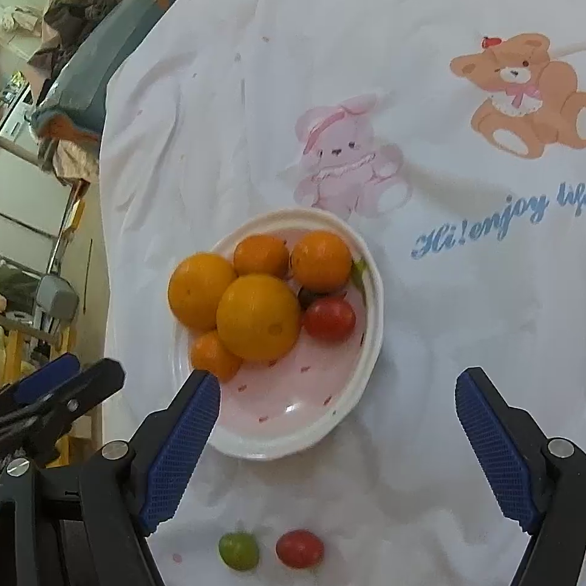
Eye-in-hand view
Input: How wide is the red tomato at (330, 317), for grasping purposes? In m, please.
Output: About 0.036 m.
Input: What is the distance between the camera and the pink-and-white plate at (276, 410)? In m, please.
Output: About 0.265 m.
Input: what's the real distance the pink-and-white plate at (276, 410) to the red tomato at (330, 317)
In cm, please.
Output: About 8.5 cm.
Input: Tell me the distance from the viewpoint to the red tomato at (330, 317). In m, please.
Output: About 0.248 m.
